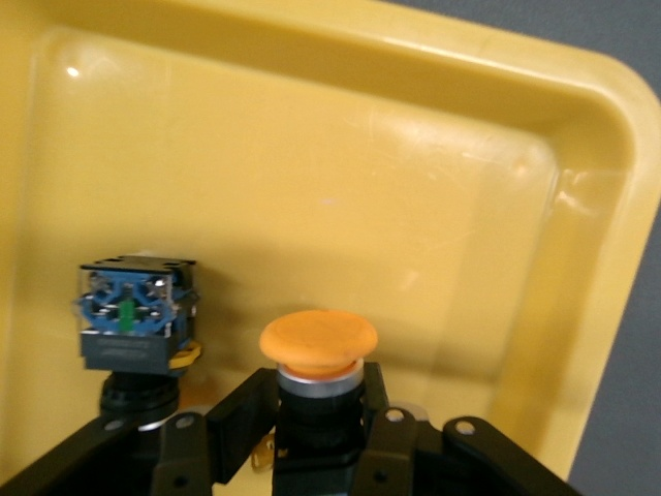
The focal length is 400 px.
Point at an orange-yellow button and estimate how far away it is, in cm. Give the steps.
Position in the image: (317, 343)
Endpoints: (259, 344), (376, 344)
Apparent size = 376 - 259 = 117 px
Actual size ~ 3.8 cm
Depth = focal length * actual size / apparent size = 400 * 3.8 / 117 = 13.0 cm
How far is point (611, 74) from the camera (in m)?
0.135
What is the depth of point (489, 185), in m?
0.169
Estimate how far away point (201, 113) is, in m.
0.164
